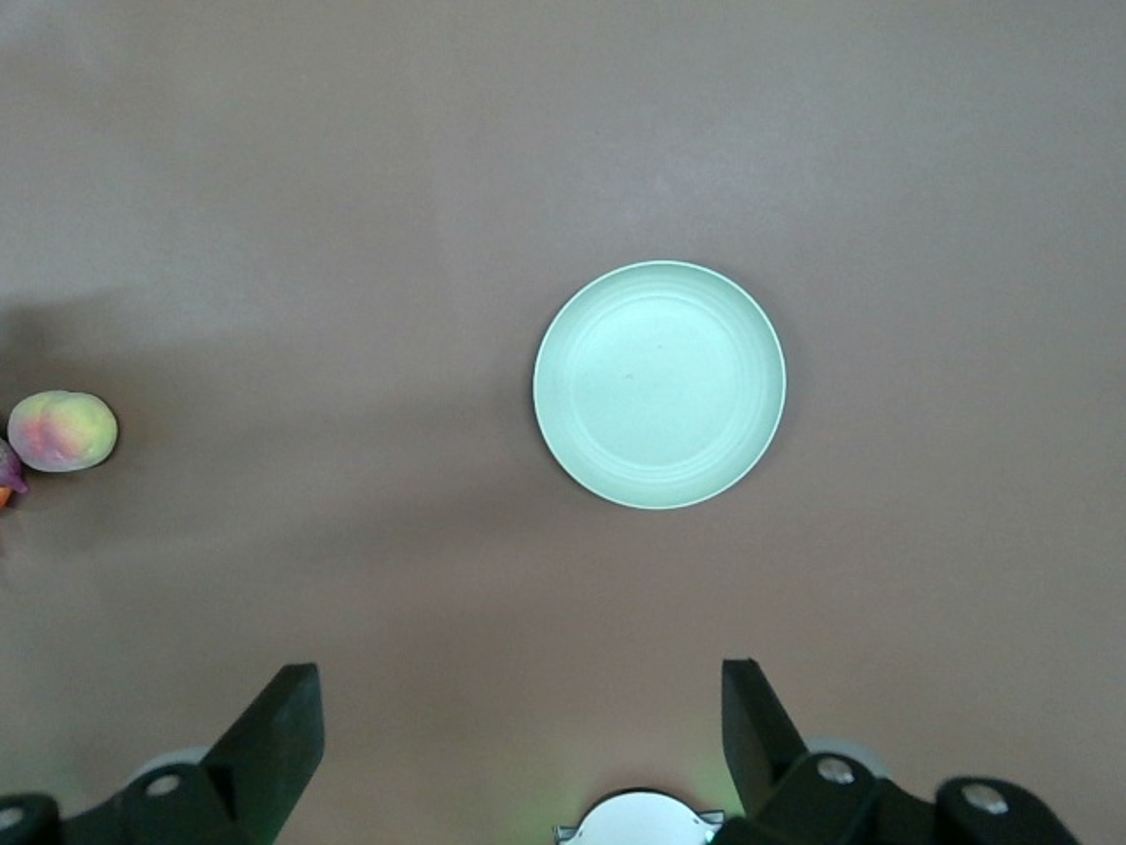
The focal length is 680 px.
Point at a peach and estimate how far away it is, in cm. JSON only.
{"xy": [62, 430], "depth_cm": 60.0}
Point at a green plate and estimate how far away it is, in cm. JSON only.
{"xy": [660, 386], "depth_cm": 62.9}
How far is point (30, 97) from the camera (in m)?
0.596
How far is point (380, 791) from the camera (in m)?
0.740
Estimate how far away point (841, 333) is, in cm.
61.2
